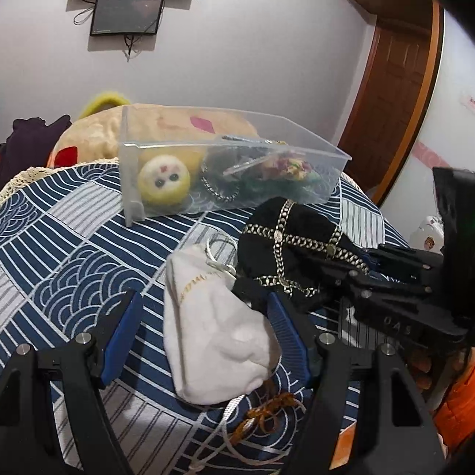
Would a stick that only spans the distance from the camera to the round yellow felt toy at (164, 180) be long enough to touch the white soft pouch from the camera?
yes
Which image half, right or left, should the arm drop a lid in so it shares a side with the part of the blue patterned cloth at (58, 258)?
left
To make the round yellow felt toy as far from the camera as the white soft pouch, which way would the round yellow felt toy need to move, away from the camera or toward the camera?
toward the camera
